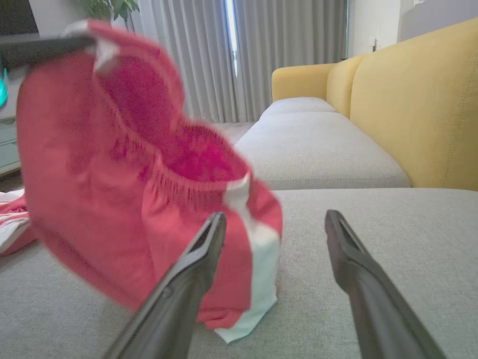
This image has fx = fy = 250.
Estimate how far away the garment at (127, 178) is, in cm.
21.1
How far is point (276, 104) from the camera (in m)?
2.28
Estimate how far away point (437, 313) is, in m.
0.21
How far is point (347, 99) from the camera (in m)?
1.58
